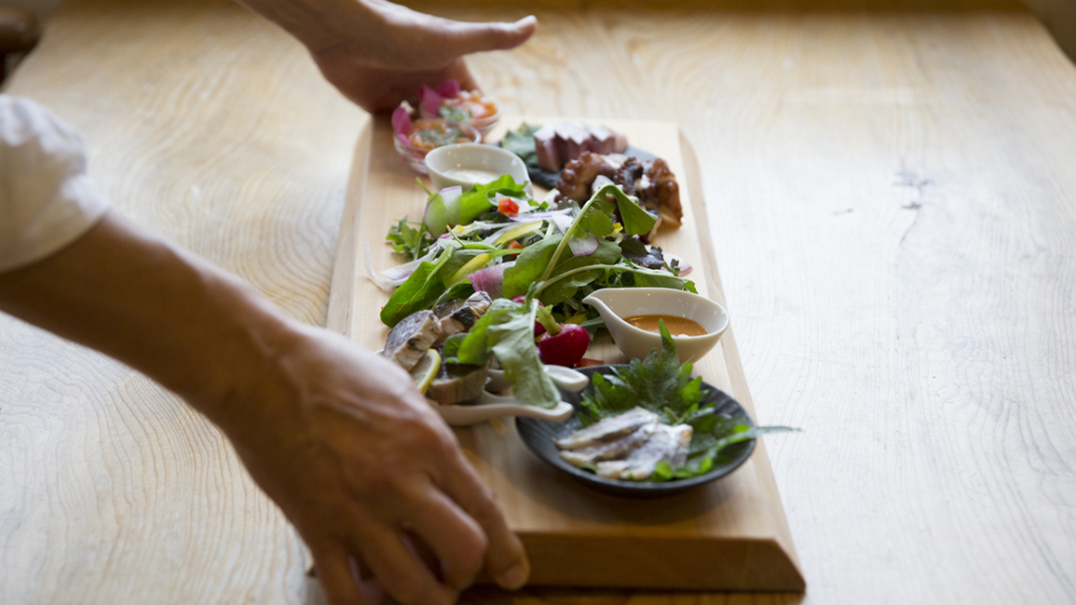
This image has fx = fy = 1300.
> Estimate the camera's range to the surface at (368, 317).
835 mm
> Which has the larger distance to the camera, the appetizer platter at (559, 292) or the octopus piece at (630, 181)?
the octopus piece
> How far away does the marinated mackerel slice at (608, 429) sit from the point where this was shot?
696 mm
> Determine the distance from the salad greens at (525, 249) to the marinated mackerel slice at (608, 429).
169 mm
